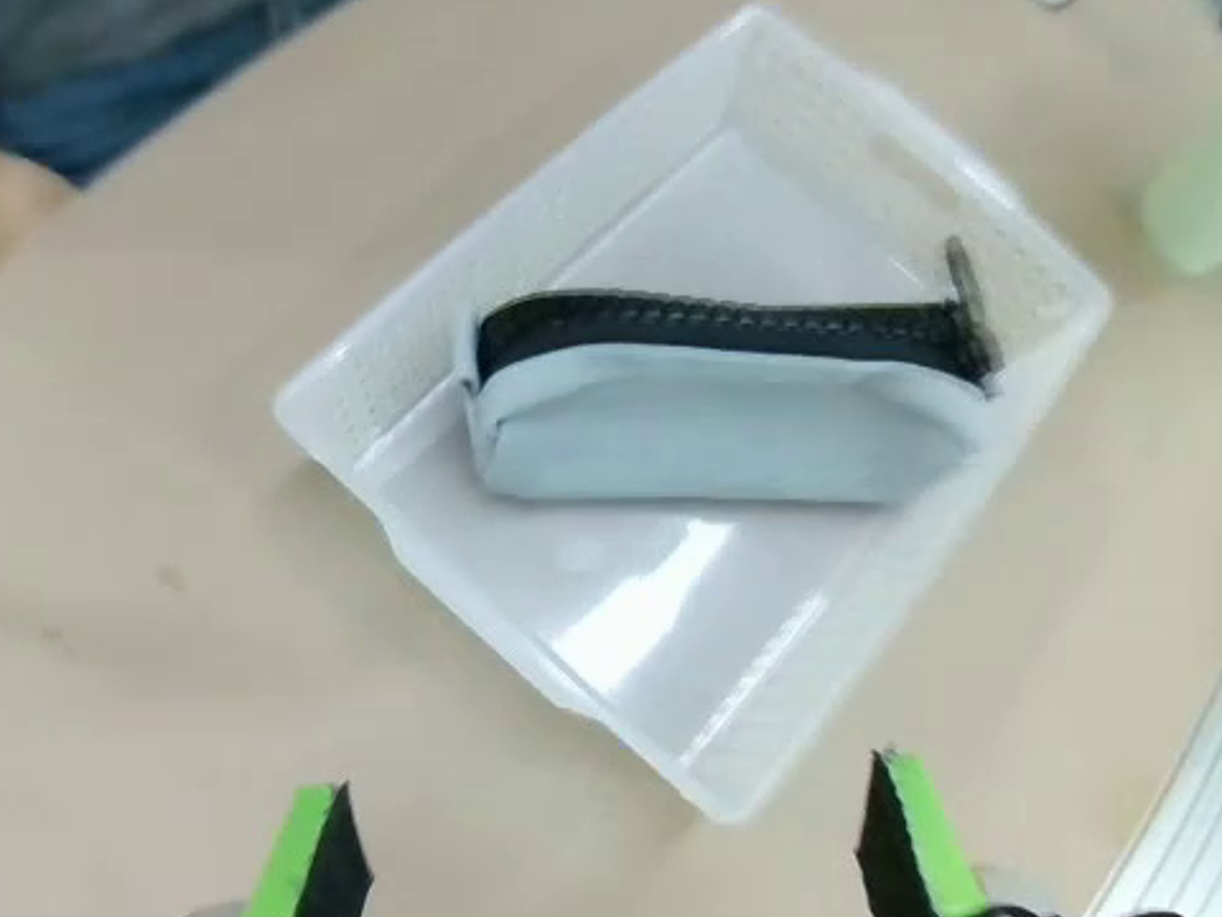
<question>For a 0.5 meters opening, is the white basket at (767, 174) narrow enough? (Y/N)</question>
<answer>Y</answer>
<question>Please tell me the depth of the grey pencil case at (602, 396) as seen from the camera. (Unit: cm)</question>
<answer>31.2 centimeters</answer>
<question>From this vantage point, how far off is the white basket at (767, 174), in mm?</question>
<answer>432 millimeters</answer>
